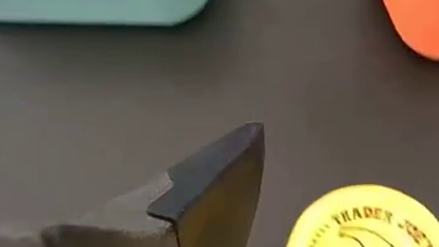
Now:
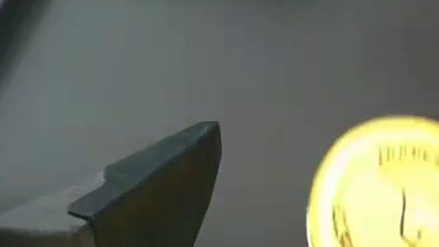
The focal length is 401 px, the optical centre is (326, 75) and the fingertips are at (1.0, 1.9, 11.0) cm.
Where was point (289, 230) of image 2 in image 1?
out of view
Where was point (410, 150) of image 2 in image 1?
[362, 210]
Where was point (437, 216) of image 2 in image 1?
out of view
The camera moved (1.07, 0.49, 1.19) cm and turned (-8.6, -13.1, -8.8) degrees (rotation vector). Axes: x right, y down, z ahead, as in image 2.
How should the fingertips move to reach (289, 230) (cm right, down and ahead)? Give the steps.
Same point in image 1: out of view, so can't triangulate
Depth ~ 19.8 cm
Right of the camera = (x - centre x) * depth / focal length = (289 - 326) * 19.8 / 401 = -1.8 cm
Down from the camera = (y - centre y) * depth / focal length = (230 - 75) * 19.8 / 401 = 7.7 cm
From the fingertips = (right, down, depth) - fingertips = (-1.8, 7.7, 19.8) - (1.0, 1.9, 11.0) = (-2.8, 5.8, 8.8) cm
Would closing now pinch that exact spot? no
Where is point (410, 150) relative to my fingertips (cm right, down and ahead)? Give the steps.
Same point in image 1: (362, 210)
Lens distortion: small
Corrected for the turn = (362, 210) rotated by (8.6, 13.1, 8.8) degrees = (437, 161)
Disparity in x = 437 - 410 = 27 px
Pixels from centre = 437 - 326 = 111 px
Depth = (focal length * move right - pixels from centre * move ahead) / disparity = (401 * 1.07 - 111 * 1.19) / 27 = (429.07 - 132.09) / 27 = 296.98 / 27 = 11.0 cm
Right of the camera = (x - centre x) * depth / focal length = (410 - 326) * 11.0 / 401 = 2.3 cm
Down from the camera = (y - centre y) * depth / focal length = (150 - 75) * 11.0 / 401 = 2.1 cm
From the fingertips = (right, down, depth) - fingertips = (2.3, 2.1, 11.0) - (1.0, 1.9, 11.0) = (1.3, 0.2, 0.0) cm
Would closing now pinch that exact spot? yes
